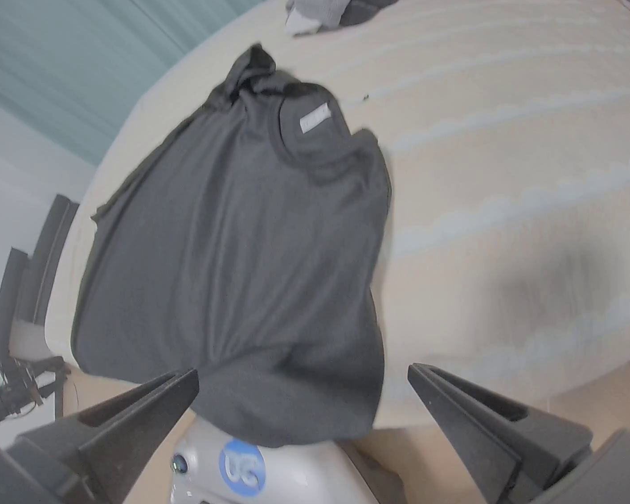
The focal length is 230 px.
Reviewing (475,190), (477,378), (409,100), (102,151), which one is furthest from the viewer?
(102,151)

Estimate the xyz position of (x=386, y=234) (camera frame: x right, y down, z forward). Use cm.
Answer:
(4.4, -1.1, 14.0)

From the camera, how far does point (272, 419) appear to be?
12.2 cm

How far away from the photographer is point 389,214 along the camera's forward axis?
14.4 cm

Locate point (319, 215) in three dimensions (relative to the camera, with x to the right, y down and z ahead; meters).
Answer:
(0.003, -0.026, 0.163)

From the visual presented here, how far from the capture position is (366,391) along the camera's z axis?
11.2 cm

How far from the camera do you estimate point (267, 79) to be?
242mm

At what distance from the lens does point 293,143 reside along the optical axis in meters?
0.205

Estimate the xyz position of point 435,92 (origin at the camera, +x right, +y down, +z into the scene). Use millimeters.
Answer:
(104, -134, 162)

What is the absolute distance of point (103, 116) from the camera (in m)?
1.335

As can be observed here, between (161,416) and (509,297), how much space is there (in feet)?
0.523

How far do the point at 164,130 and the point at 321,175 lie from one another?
484mm

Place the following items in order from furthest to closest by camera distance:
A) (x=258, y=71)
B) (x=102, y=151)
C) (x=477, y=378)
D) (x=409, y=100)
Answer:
(x=102, y=151)
(x=258, y=71)
(x=409, y=100)
(x=477, y=378)

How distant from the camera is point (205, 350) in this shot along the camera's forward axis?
0.529 feet

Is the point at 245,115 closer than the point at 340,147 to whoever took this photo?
No

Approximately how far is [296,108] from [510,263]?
9.07 inches

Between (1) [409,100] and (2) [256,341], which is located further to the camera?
(1) [409,100]

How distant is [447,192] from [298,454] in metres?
0.369

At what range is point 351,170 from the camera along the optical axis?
16.4 cm

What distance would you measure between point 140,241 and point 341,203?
28.1 centimetres

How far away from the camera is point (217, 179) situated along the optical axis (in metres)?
0.227

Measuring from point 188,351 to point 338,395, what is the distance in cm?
13.1

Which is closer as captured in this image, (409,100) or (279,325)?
(279,325)
